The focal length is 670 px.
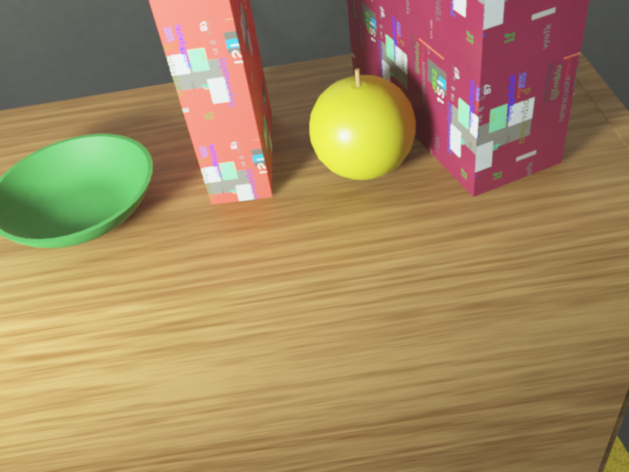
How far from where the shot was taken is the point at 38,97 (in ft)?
5.784

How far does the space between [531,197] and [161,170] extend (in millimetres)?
237

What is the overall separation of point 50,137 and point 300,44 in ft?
4.537

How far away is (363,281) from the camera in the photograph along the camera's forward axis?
1.219 feet

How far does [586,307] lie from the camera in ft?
1.340

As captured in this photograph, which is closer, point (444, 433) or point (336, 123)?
point (336, 123)

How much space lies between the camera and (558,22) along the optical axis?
332 millimetres

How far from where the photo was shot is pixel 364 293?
14.92 inches

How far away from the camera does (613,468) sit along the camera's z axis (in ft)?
2.741

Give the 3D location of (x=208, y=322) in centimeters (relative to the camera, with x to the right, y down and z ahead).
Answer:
(-6.1, 5.0, 38.3)

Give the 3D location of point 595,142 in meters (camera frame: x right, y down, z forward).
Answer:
(0.174, -0.058, 0.412)

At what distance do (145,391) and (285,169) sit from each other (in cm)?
16.7

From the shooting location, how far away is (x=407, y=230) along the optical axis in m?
0.377

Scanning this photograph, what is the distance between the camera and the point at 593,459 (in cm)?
55.1

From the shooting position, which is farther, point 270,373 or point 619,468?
point 619,468

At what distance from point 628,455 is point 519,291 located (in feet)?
1.921

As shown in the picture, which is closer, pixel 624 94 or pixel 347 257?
pixel 347 257
